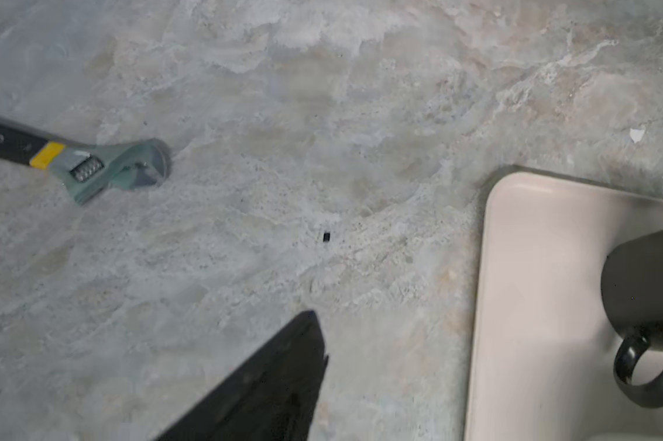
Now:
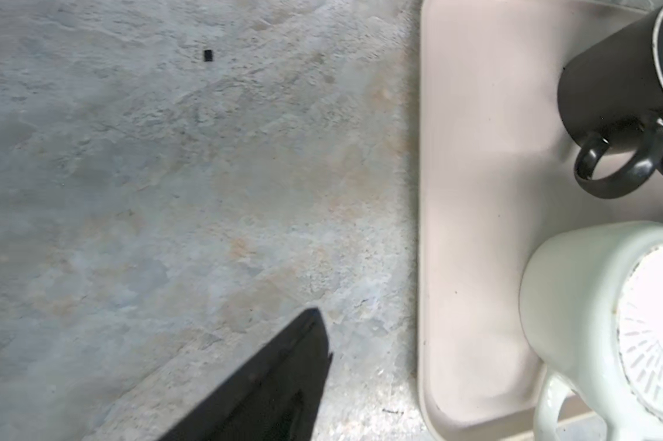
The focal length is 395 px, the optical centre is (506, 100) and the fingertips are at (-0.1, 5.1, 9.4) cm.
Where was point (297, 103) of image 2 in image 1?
[383, 279]
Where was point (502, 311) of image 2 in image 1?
out of view
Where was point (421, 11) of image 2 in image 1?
[487, 202]
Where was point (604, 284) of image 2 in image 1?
out of view
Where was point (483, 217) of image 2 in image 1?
[526, 406]
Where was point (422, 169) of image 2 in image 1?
[474, 350]
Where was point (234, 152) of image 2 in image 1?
[331, 320]
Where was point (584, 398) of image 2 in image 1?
out of view
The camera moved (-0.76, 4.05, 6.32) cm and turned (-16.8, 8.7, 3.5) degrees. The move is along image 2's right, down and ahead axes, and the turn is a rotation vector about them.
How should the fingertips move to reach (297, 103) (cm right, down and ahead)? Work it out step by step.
In image 1: (383, 279)
Lens distortion: small, but non-square pixels can throw off triangulation
Estimated depth ≈ 22.4 cm
Right of the camera = (x − centre x) × depth / focal length = (297 − 506) × 22.4 / 395 = -11.9 cm
Down from the camera = (y − centre y) × depth / focal length = (103 − 100) × 22.4 / 395 = 0.2 cm
From the fingertips = (right, down, depth) − fingertips = (-11.9, 0.2, 22.4) − (-0.1, 5.1, 9.4) = (-11.8, -4.9, 13.0) cm
Between the fingers? no
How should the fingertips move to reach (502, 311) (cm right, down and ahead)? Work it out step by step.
In image 1: out of view, so can't triangulate
Estimated depth ≈ 24.5 cm
Right of the camera ≈ -0.2 cm
Down from the camera ≈ 12.2 cm
From the fingertips = (right, down, depth) − fingertips = (-0.2, 12.2, 24.5) − (-0.1, 5.1, 9.4) = (-0.1, 7.1, 15.1) cm
Between the fingers? no
